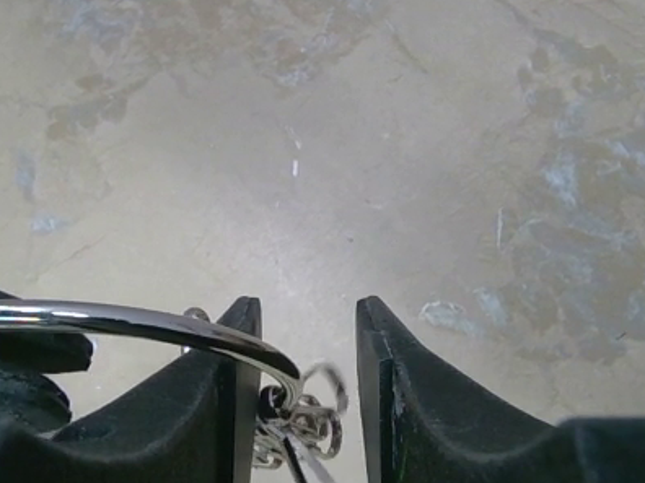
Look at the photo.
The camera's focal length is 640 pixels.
Input: Pixel column 302, row 327 closer than 10 cm to the lens?
Output: Nope
Input: How far is pixel column 44, row 392 from where the picture was taken?
Output: 9.6 cm
Input: What's the distance to pixel column 613, row 430 from the camera position?
Output: 3.4 cm
